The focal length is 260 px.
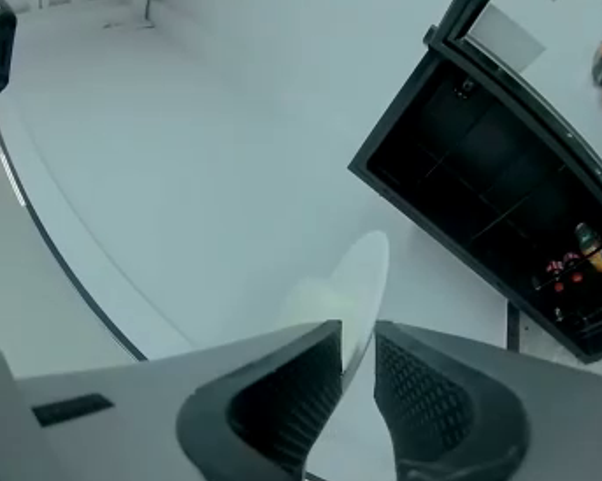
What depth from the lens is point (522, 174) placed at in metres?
0.601

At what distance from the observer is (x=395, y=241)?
987mm

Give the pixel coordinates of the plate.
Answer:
(358, 285)

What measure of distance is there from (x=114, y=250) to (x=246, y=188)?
0.431m

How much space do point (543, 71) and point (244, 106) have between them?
113.9 cm

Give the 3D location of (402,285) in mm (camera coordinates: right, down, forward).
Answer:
(352, 166, 892)

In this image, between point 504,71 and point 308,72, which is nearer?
point 504,71

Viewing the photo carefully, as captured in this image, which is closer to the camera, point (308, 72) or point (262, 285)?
point (262, 285)

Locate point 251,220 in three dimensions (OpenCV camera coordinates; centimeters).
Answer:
(-15.2, -6.0, 82.9)

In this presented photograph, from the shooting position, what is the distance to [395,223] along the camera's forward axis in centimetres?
103.2

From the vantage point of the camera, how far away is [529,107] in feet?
0.931

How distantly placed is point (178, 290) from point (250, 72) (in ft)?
3.311

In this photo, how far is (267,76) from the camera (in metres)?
1.074

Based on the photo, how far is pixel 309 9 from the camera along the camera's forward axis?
2.594 feet

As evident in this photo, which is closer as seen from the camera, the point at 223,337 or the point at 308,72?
the point at 223,337

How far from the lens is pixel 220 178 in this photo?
2.880 ft

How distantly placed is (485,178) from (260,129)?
0.892 metres

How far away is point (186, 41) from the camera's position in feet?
3.978
